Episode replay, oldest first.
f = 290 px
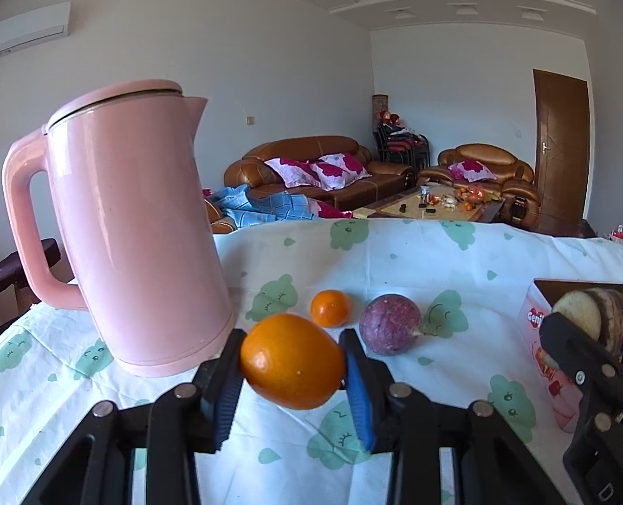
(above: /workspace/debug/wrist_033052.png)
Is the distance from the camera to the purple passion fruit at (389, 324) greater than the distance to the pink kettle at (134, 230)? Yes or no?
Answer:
Yes.
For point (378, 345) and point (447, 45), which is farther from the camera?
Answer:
Point (447, 45).
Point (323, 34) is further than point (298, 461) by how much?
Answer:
289.2 cm.
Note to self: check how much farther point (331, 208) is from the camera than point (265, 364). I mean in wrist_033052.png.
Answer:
154.4 cm.
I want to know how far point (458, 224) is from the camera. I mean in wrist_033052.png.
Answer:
31.1 cm.
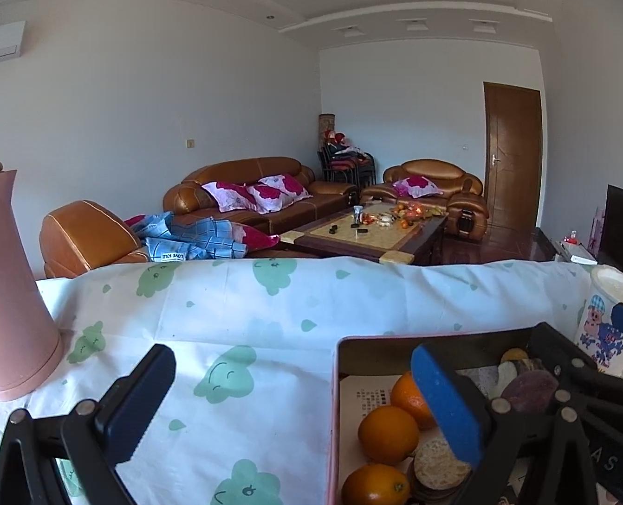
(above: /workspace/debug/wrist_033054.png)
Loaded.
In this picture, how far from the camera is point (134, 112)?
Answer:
194.5 cm.
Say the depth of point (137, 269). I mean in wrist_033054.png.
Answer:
29.3 cm.
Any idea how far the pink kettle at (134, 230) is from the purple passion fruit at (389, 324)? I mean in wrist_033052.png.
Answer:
19.8 cm.
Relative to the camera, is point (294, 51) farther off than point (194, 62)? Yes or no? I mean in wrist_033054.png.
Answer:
Yes.
